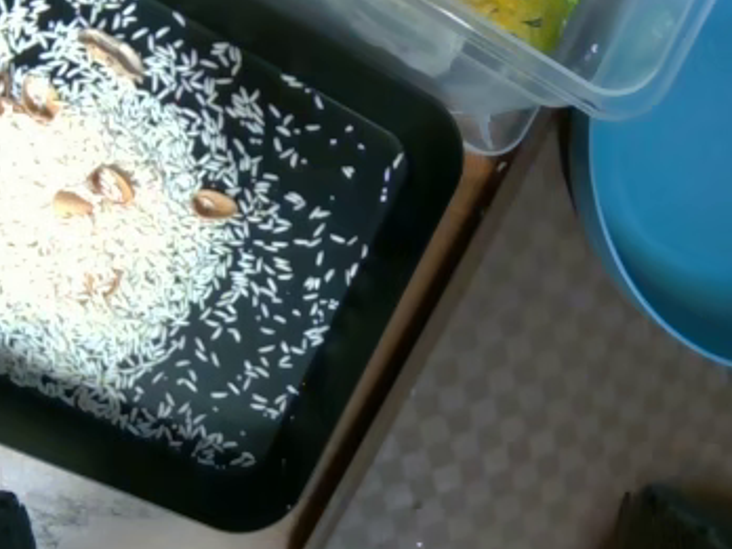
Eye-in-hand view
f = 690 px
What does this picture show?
It shows a black tray scattered with white rice-like grains and a few brown, shell-like pieces, next to a clear plastic container and a blue round dish.
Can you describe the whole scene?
A black tray on the left holds many white rice-like grains and several brown, shell-like pieces, with a bright patch of light over part of it. At the top is a clear plastic container with something yellow and green inside, and a blue round dish sits at the right. Below them is a brownish checkered surface.
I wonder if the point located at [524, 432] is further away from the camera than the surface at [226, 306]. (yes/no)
Yes.
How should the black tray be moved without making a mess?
Keep it level and move it slowly so the loose grains don't spill over the rim.
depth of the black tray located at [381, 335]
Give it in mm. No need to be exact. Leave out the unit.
294
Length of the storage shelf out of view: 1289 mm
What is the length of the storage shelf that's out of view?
The storage shelf is 1289 mm long.
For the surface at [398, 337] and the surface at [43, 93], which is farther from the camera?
surface at [398, 337]
